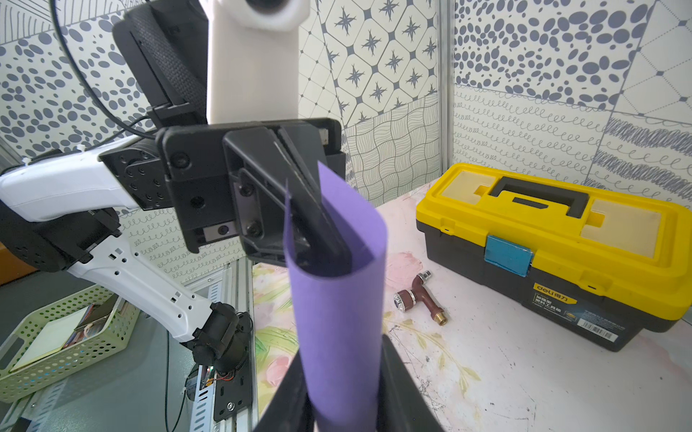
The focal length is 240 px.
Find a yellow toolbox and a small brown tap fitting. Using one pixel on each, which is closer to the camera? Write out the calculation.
Yellow toolbox: pixel (561, 231), depth: about 36.0 cm
Small brown tap fitting: pixel (419, 299), depth: about 51.4 cm
Depths: 36.0 < 51.4
Closer: yellow toolbox
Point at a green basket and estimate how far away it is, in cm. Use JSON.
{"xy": [56, 337], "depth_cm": 65.1}
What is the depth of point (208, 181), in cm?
12.6
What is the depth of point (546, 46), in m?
0.464
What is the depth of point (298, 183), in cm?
9.4
